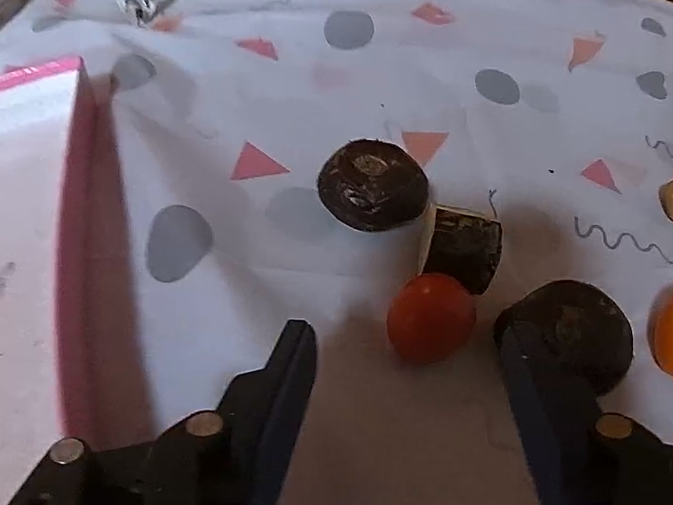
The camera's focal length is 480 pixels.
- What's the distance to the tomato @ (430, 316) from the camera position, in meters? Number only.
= 0.152
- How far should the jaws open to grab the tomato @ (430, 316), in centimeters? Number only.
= 3.2
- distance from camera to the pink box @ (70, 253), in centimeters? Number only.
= 13.6
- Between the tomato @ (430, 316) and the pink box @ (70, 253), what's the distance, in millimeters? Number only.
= 126
